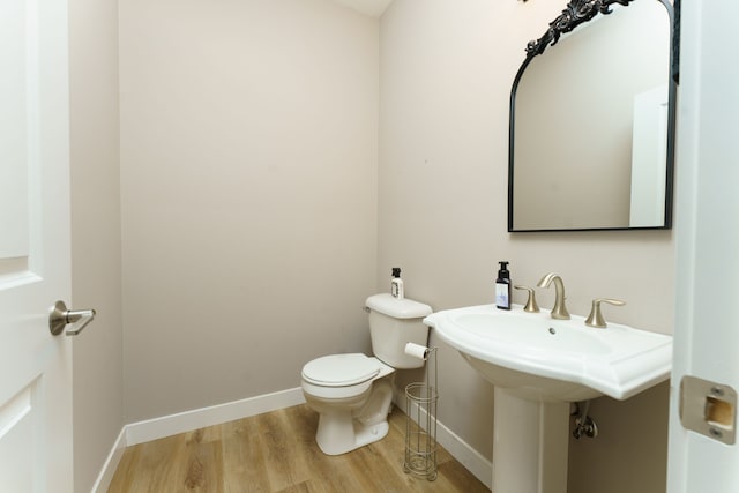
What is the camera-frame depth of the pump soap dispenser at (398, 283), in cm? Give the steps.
Opposite edges: (397, 266), (398, 298)
True size parallel to the image plane: about 19.5 cm
Size in the image = sqrt((398 - 397)^2 + (298 - 266)^2) = 32 px
Focal length: about 310 px
Distance from the camera = focal length * true size / size in the image = 310 * 19.5 / 32 = 188.9 cm
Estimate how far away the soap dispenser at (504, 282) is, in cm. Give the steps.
Opposite edges: (503, 260), (503, 309)
True size parallel to the image plane: about 19.4 cm
Size in the image = 309 - 260 = 49 px
Distance from the camera = focal length * true size / size in the image = 310 * 19.4 / 49 = 122.7 cm
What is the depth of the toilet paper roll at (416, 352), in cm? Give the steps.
Opposite edges: (404, 348), (427, 354)
True size parallel to the image plane: about 11.4 cm
Size in the image = sqrt((427 - 404)^2 + (354 - 348)^2) = 24 px
Distance from the camera = focal length * true size / size in the image = 310 * 11.4 / 24 = 147.2 cm
